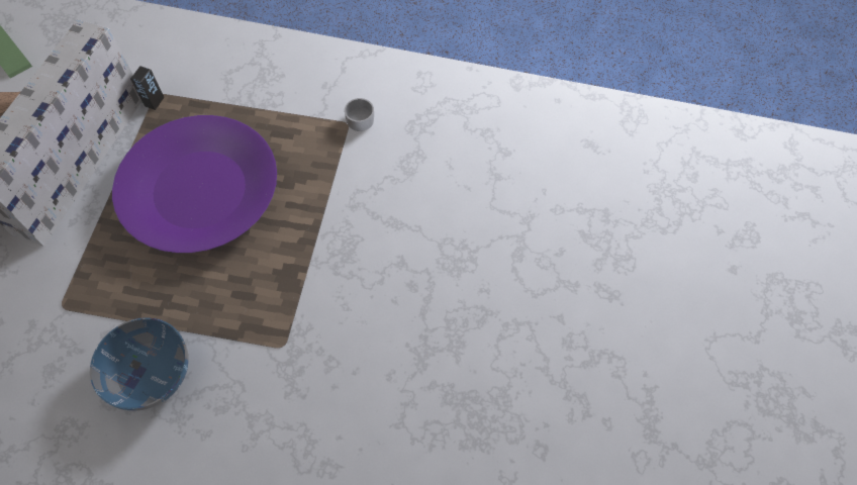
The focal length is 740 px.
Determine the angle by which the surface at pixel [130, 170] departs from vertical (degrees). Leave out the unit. 62
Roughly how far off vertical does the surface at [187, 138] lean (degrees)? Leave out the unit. 63
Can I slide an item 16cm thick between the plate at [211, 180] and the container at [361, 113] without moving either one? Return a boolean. False
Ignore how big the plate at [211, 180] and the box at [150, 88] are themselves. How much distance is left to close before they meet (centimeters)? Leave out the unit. 5
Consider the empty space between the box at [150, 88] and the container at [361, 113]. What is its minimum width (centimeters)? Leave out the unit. 24
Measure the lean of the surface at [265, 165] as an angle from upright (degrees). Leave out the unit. 61
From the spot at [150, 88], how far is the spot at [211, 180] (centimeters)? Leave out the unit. 15
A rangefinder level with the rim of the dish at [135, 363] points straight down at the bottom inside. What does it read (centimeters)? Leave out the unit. 3
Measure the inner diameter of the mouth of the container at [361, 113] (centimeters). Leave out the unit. 3
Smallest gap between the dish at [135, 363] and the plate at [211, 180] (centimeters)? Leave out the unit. 9
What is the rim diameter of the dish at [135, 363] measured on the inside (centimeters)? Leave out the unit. 10
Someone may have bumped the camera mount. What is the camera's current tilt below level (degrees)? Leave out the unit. 62
